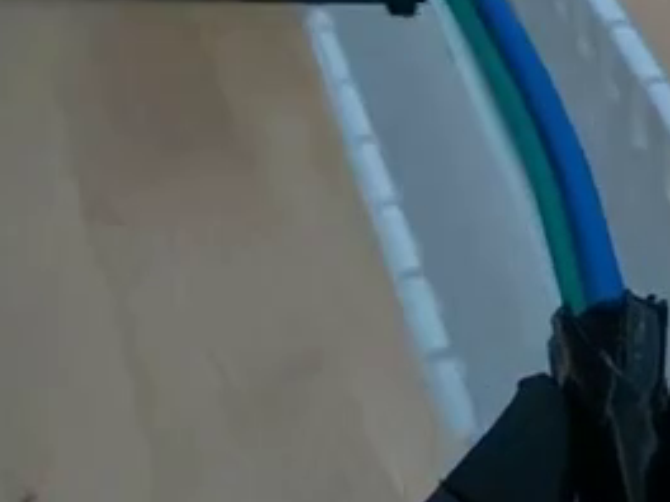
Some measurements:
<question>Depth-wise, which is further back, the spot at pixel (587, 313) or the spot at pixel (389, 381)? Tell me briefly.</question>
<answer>It's the spot at pixel (389, 381).</answer>
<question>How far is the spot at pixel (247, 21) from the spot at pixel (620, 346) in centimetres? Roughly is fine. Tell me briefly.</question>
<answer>Around 20 cm.</answer>
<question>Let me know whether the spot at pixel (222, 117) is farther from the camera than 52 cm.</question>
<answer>Nope.</answer>
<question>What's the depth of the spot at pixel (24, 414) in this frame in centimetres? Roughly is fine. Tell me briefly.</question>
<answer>Looks like 22 cm.</answer>
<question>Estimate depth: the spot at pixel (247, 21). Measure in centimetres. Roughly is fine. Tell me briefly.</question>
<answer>Roughly 27 cm.</answer>
